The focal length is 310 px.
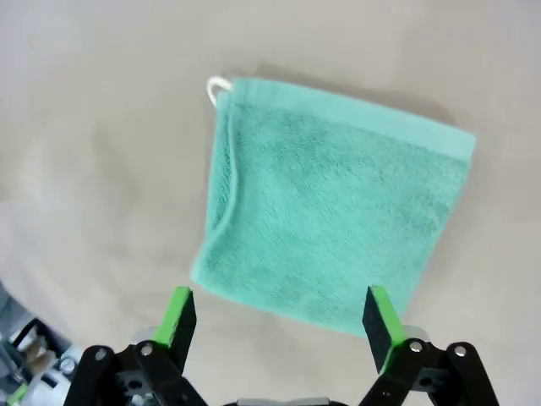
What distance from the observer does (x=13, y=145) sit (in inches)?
12.67

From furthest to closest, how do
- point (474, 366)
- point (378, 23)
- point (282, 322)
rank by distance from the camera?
1. point (282, 322)
2. point (378, 23)
3. point (474, 366)

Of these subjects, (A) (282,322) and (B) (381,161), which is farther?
(A) (282,322)

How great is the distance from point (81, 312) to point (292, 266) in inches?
14.19

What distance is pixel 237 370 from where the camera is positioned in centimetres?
32.5

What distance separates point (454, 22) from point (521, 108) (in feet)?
0.267

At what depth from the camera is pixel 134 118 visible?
25.3cm

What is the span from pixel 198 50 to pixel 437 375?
25.5 cm

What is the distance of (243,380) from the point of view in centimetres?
32.8

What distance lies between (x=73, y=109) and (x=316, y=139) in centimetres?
26.1

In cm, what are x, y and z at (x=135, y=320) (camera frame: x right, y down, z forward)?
(-17.4, 14.4, 34.8)

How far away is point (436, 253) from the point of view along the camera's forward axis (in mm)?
220

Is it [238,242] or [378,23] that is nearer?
[378,23]

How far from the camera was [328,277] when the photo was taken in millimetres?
233

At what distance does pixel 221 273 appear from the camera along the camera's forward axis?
0.819ft

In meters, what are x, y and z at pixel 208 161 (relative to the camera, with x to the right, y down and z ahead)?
(-0.052, -0.039, 0.247)

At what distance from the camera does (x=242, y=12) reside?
20.0 centimetres

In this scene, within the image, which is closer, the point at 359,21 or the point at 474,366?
the point at 474,366

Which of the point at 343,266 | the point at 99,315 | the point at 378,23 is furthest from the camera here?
the point at 99,315

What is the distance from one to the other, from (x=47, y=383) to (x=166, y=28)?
2.382 ft

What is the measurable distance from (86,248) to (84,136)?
0.140m

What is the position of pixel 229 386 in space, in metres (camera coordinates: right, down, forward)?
(-0.053, 0.227, 0.341)

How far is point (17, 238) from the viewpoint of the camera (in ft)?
1.277
